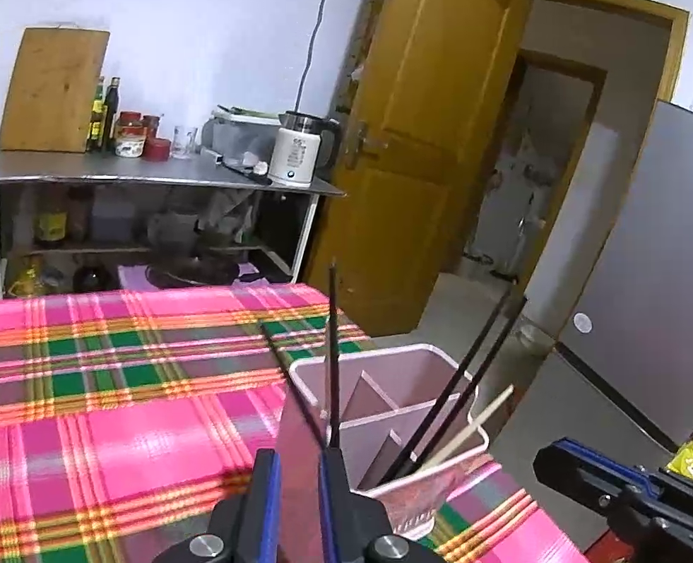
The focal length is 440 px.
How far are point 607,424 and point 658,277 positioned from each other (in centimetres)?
41.4

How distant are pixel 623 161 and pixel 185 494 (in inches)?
119.40

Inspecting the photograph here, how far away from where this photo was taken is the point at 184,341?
0.500 metres

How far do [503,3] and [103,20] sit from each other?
1627 millimetres

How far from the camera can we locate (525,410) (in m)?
1.211

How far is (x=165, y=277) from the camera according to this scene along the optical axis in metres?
1.331

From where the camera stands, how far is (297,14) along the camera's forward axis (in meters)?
1.529

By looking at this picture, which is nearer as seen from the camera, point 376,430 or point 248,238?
point 376,430

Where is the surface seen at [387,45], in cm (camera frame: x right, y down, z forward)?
(16.5, -86.6, 141.5)

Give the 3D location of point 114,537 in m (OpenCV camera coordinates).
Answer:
(-0.169, 0.183, 0.244)

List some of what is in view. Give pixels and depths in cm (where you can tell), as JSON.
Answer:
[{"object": "fridge", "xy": [683, 278]}, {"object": "pink utensil holder", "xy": [400, 420], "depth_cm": 30.4}, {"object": "pale wooden chopstick", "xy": [478, 424], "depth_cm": 27.2}]

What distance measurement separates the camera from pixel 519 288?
3107 millimetres

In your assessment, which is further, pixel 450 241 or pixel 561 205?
pixel 561 205

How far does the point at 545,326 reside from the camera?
114.98 inches

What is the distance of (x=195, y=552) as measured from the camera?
0.063 meters

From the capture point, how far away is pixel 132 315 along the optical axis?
51.4 centimetres

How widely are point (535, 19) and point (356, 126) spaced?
8.015 ft

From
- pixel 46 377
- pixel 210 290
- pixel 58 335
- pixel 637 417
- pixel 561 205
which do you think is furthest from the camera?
pixel 561 205
